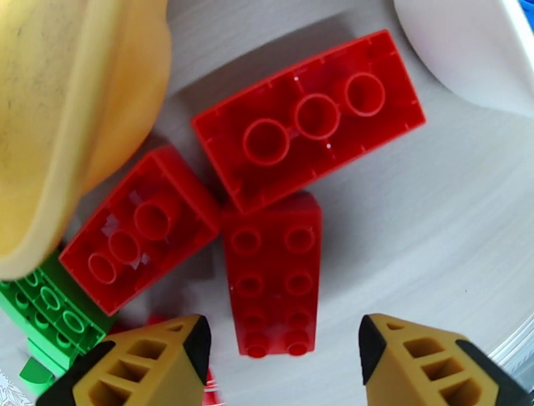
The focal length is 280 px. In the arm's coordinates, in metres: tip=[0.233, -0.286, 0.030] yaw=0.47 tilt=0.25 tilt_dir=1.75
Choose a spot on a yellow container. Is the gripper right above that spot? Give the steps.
Yellow container: pixel (86, 64)
Spot straight below the gripper: (281, 325)
Gap right in the picture ≈ -0.032 m
Gap up in the picture ≈ 0.079 m
Picture right, in the arm's axes = (cos(yaw), sin(yaw)) = (cos(0.47), sin(0.47)) = (0.892, 0.453)
Picture up, in the arm's axes = (-sin(yaw), cos(yaw)) = (-0.453, 0.892)
Move = gap right · picture right + gap up · picture up = -0.032 · (0.892, 0.453) + 0.079 · (-0.453, 0.892) = (-0.064, 0.056) m
Target = tip + move = (0.233, -0.286) + (-0.064, 0.056) = (0.169, -0.230) m
Distance to move = √((-0.064)² + 0.056²) = 0.085 m
Lined up (within 0.02 m)? 0.085 ≥ 0.02, so no
